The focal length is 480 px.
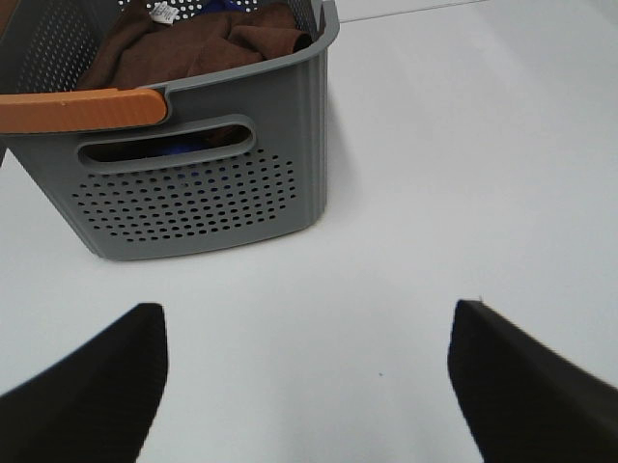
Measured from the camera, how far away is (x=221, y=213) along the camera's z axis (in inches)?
15.64

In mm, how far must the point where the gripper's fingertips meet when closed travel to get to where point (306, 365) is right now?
265

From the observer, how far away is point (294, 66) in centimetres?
30.2

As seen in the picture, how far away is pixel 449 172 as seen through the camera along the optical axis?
495 mm

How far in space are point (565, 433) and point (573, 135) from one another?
523 mm

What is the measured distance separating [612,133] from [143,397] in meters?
0.565

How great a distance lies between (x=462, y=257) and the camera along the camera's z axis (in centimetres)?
42.6

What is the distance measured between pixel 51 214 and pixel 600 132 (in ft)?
1.918

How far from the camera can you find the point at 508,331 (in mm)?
100

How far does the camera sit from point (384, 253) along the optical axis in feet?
1.423

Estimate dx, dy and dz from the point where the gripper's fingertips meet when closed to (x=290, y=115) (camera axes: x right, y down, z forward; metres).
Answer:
(-0.012, -0.099, 0.215)

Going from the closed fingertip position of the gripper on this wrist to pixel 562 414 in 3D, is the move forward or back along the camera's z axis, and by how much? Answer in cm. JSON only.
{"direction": "back", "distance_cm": 4.7}

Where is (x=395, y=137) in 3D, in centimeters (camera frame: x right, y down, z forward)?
(9.9, -8.2, 53.6)

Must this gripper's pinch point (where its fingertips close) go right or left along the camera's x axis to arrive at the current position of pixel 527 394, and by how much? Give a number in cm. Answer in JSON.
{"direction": "right", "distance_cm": 3.9}

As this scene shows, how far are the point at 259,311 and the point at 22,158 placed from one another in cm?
21.0

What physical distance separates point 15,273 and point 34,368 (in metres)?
0.106

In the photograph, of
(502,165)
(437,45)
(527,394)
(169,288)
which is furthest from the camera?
(437,45)

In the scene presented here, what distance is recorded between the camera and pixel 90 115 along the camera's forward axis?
293 mm

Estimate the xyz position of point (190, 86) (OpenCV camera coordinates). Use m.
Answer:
(-0.071, -0.075, 0.291)

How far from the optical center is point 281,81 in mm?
310

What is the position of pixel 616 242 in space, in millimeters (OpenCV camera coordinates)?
(274, 29, 426)

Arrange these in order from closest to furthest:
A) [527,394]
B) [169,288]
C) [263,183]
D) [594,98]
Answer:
[527,394], [263,183], [169,288], [594,98]

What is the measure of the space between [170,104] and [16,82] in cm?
18.2

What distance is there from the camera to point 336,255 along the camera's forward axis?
0.436 meters

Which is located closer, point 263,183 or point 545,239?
point 263,183

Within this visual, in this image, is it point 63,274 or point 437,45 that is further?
point 437,45

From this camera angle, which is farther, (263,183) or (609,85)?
(609,85)
